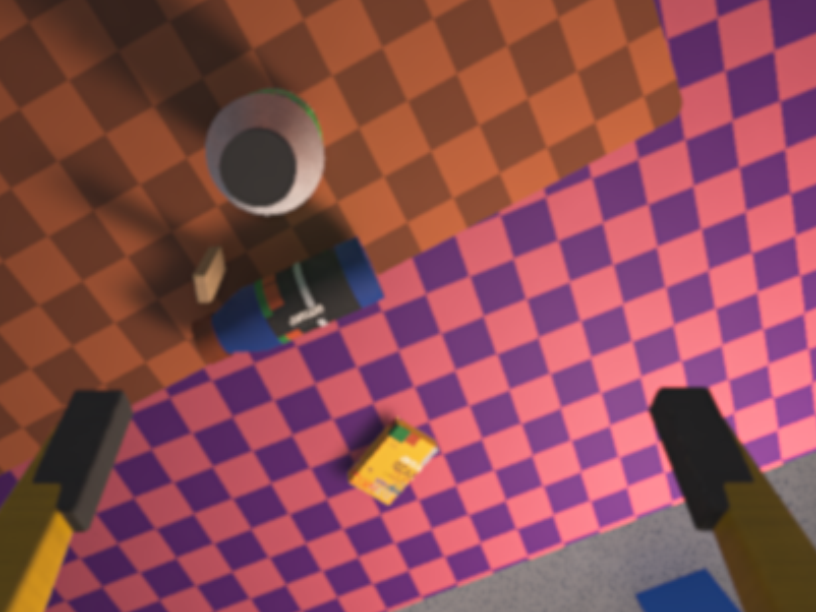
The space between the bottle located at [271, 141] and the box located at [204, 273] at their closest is 50 mm.
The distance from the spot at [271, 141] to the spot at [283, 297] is 137 mm.
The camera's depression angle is 67 deg.
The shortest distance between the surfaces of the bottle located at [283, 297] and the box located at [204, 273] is 12 mm.
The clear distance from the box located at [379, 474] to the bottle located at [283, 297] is 98 mm.
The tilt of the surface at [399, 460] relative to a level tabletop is 0 deg.
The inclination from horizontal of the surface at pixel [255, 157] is 0 deg.
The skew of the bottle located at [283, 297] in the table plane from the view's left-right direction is 23 deg.
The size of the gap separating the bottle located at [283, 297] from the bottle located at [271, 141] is 44 mm.
